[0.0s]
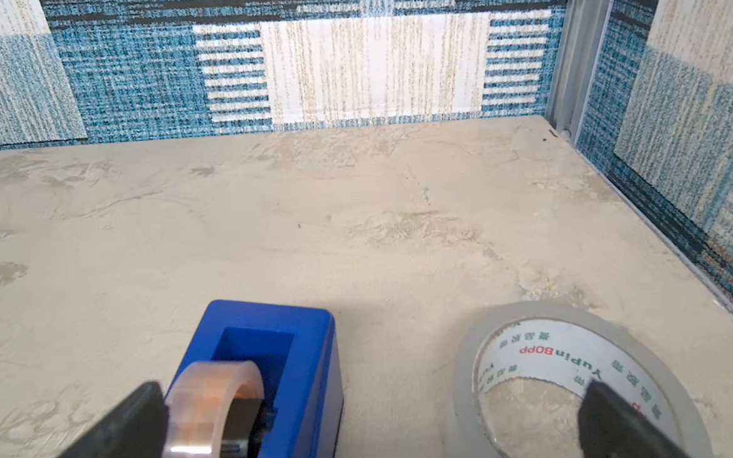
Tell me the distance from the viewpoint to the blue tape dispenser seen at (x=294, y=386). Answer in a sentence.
The z-distance from the camera to the blue tape dispenser seen at (x=294, y=386) is 0.168 m.
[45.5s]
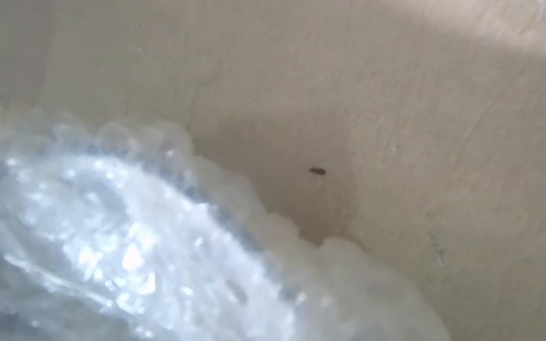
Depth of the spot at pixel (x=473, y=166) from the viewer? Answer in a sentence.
The camera sees the spot at pixel (x=473, y=166) at a depth of 0.098 m.
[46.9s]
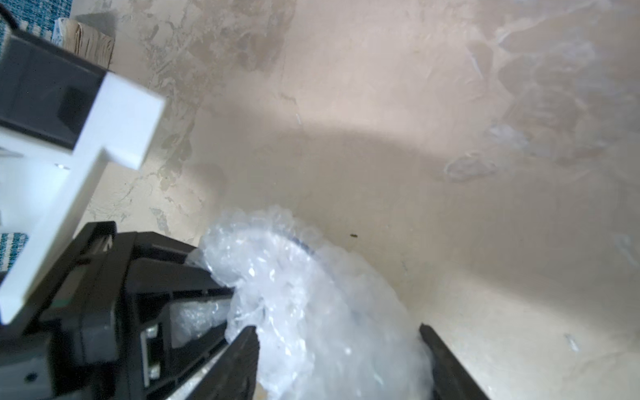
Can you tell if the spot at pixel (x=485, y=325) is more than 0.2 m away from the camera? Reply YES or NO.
NO
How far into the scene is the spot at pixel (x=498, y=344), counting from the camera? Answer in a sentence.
Seen from the camera, the spot at pixel (x=498, y=344) lies at a depth of 0.135 m.
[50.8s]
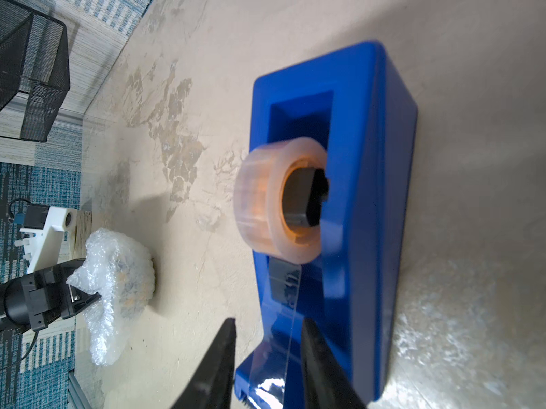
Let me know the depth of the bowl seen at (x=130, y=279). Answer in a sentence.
The bowl seen at (x=130, y=279) lies at roughly 0.260 m from the camera.
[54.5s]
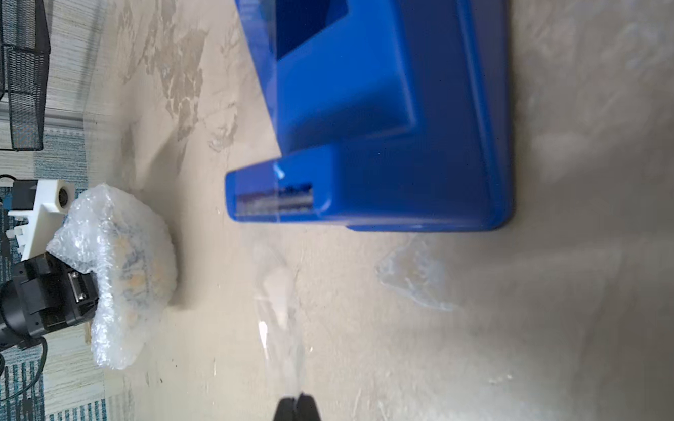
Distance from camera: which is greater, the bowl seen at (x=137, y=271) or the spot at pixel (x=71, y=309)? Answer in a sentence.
Looking at the bowl seen at (x=137, y=271) and the spot at pixel (x=71, y=309), the one further back is the spot at pixel (x=71, y=309).
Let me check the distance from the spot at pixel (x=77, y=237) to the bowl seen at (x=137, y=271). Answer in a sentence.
Going straight from the spot at pixel (x=77, y=237) to the bowl seen at (x=137, y=271) covers 0.048 m.
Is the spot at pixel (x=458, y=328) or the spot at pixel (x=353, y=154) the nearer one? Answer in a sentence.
Comparing how far the spot at pixel (x=458, y=328) and the spot at pixel (x=353, y=154) are from the camera, the nearer is the spot at pixel (x=353, y=154).
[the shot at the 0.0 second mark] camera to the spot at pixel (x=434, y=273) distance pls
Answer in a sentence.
The range from the camera to the spot at pixel (x=434, y=273) is 0.305 m.
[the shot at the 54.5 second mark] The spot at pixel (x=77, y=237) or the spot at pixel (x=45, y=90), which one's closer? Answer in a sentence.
From the camera's viewpoint, the closer of the spot at pixel (x=45, y=90) and the spot at pixel (x=77, y=237) is the spot at pixel (x=77, y=237).
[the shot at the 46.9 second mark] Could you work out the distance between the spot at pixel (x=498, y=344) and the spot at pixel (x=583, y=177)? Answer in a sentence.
The distance from the spot at pixel (x=498, y=344) to the spot at pixel (x=583, y=177) is 0.085 m.
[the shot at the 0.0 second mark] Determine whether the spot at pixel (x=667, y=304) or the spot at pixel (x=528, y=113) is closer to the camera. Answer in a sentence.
Looking at the spot at pixel (x=667, y=304) and the spot at pixel (x=528, y=113), the camera sits closer to the spot at pixel (x=667, y=304).
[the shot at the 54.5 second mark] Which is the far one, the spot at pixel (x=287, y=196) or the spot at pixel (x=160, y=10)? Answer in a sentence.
Of the spot at pixel (x=287, y=196) and the spot at pixel (x=160, y=10), the more remote from the camera is the spot at pixel (x=160, y=10).
